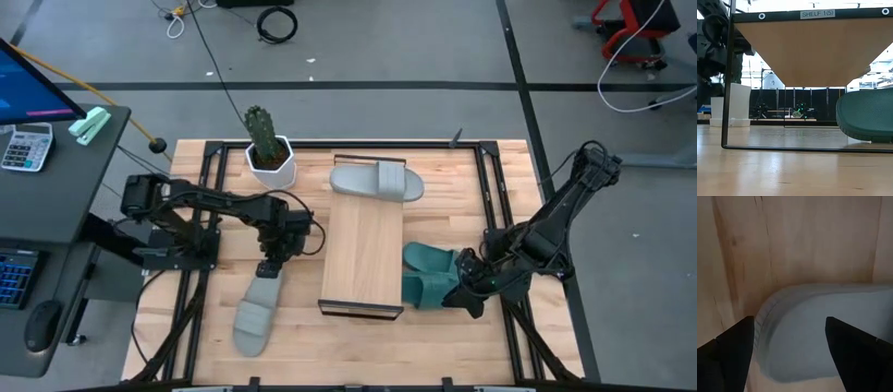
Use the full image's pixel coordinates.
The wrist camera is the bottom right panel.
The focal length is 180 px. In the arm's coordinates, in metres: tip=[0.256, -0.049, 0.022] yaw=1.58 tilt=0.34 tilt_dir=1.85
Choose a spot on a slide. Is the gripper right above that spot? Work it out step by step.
Slide: at (803, 335)
Where the gripper would land: (774, 310)
Error right in the image ≈ 0.027 m
Error up in the image ≈ -0.027 m
Image right, in the arm's axes = (cos(yaw), sin(yaw)) = (cos(1.58), sin(1.58)) = (-0.009, 1.000)
Image up, in the arm's axes = (-sin(yaw), cos(yaw)) = (-1.000, -0.009)
Move = error right × image right + error up × image up = 0.027 × (-0.009, 1.000) + (-0.027) × (-1.000, -0.009) = (0.027, 0.027) m
Goal = tip + move = (0.256, -0.049) + (0.027, 0.027) = (0.283, -0.022) m
Distance to move = √(0.027² + 0.027²) = 0.038 m
Lined up (within 0.02 m)? 0.038 ≥ 0.02, so no
